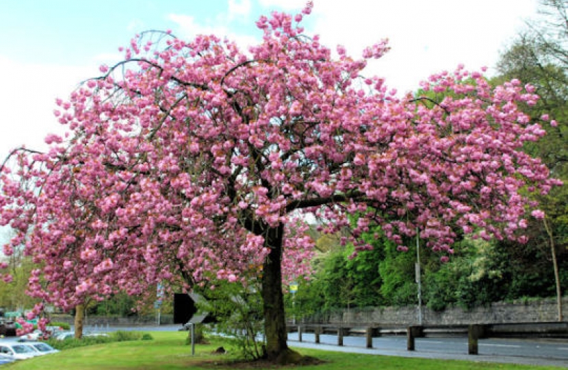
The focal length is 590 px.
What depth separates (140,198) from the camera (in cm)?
1180

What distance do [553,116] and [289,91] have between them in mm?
20372

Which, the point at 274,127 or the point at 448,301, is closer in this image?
the point at 274,127

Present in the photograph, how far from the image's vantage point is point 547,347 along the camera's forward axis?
20734 mm

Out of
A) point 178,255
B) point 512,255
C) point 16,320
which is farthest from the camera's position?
point 512,255

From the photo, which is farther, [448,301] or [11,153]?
[448,301]

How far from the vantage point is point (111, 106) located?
14539mm

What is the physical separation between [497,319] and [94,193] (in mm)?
29969

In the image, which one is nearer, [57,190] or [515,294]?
[57,190]

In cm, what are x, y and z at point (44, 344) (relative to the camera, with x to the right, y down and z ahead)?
(-1311, 873, 3225)

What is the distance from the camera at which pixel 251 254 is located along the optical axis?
13352mm

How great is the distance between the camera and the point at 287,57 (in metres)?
13.9

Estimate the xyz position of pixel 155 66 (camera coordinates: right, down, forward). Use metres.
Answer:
(-3.23, -2.97, 14.77)

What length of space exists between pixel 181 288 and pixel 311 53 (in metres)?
14.8

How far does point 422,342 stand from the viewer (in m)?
25.4

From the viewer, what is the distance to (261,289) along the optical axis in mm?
16219

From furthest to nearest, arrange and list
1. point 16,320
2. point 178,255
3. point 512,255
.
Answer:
1. point 512,255
2. point 178,255
3. point 16,320

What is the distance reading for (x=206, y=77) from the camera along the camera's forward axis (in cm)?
1391

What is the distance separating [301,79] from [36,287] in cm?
757

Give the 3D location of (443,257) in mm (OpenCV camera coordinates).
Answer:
(4516, 2049, 16750)

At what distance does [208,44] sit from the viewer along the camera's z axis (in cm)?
1546

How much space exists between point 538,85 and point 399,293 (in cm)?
2213

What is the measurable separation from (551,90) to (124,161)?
24487mm
